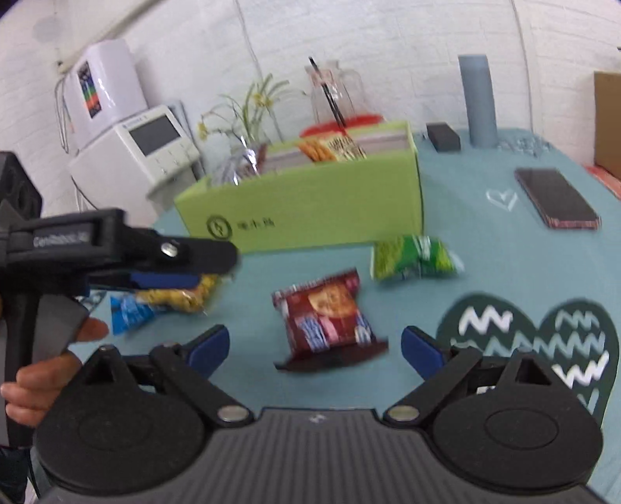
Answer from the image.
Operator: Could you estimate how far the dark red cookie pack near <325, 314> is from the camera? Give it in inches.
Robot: 7.6
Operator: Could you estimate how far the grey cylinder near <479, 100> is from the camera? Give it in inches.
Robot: 16.6
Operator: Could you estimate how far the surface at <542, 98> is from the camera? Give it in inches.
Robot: 18.2
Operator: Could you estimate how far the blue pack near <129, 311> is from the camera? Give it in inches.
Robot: 10.9
